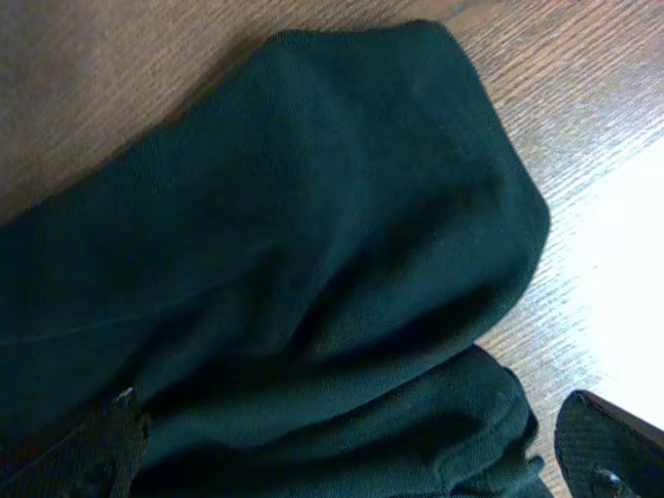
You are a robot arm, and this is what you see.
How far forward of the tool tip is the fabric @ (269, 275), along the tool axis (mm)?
85 millimetres.
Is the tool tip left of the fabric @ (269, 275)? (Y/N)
N.
